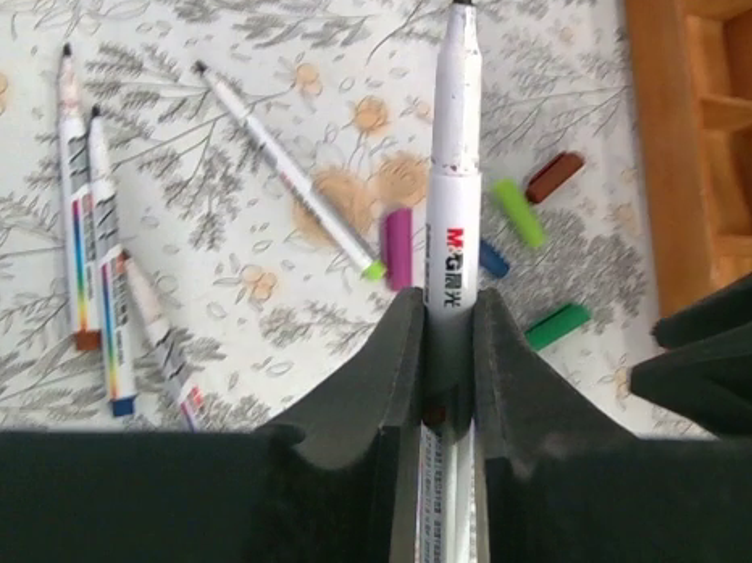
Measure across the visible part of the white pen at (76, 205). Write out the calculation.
Real span: about 13.4 cm
Endpoints: (65, 44), (86, 348)
Span in the image = sqrt((86 - 65)^2 + (348 - 44)^2) = 305 px
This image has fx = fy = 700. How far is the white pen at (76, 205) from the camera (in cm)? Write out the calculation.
Distance = focal length * real span / span in the image = 700 * 13.4 / 305 = 30.8 cm
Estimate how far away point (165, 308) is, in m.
0.304
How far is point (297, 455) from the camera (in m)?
0.038
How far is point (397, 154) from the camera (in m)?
0.368
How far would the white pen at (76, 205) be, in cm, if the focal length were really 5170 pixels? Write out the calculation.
Distance = focal length * real span / span in the image = 5170 * 13.4 / 305 = 227.1 cm
